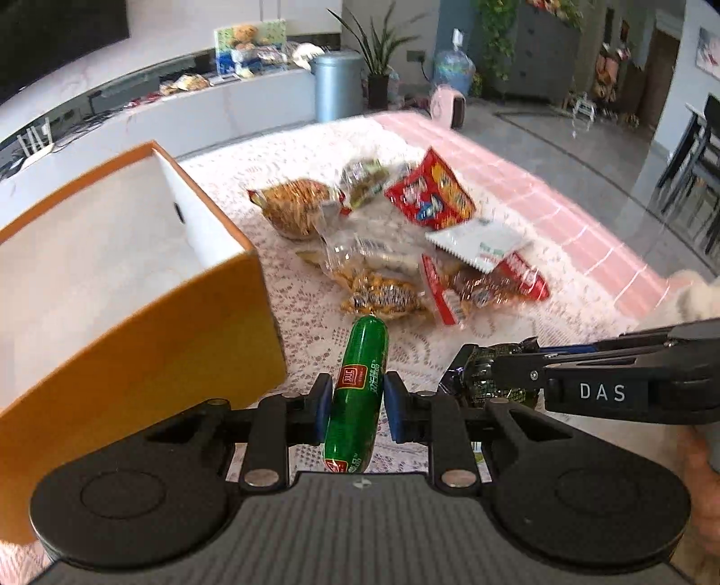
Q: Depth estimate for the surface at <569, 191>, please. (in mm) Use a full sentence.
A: From where the picture was taken, the surface at <569, 191> is about 1305 mm away.
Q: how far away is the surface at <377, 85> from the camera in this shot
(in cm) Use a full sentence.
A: The camera sees the surface at <377, 85> at a depth of 170.2 cm.
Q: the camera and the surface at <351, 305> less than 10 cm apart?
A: No
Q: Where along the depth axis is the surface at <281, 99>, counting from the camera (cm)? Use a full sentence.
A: Looking through the camera, the surface at <281, 99> is about 144.7 cm away.
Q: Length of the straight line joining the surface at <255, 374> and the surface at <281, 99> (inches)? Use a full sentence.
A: The actual distance between the surface at <255, 374> and the surface at <281, 99> is close to 66.4 in.
